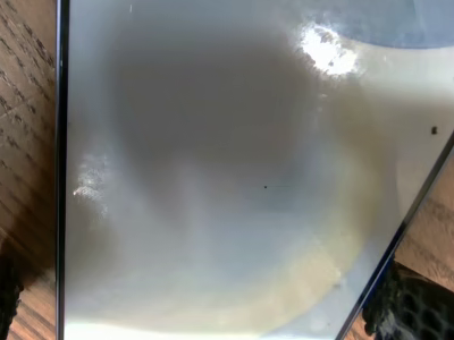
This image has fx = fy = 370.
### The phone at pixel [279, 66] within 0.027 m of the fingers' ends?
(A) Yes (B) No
(B)

